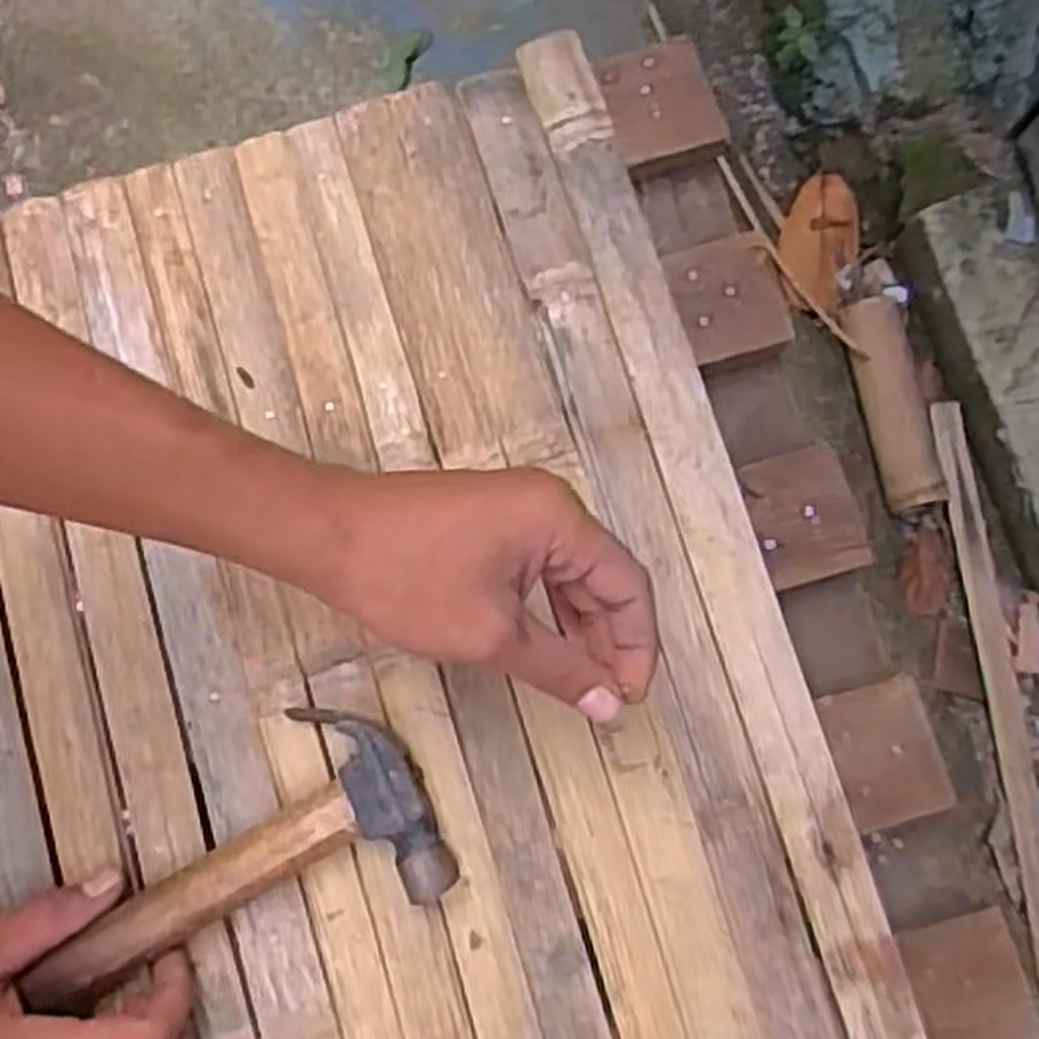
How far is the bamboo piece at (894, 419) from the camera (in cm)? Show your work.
Edge pixels: (865, 298), (920, 507)
True size: about 18.8 cm
Size in the image = sqrt((920 - 865)^2 + (507 - 298)^2) = 216 px
Focal length: about 1070 px
Depth = focal length * true size / size in the image = 1070 * 18.8 / 216 = 93.1 cm
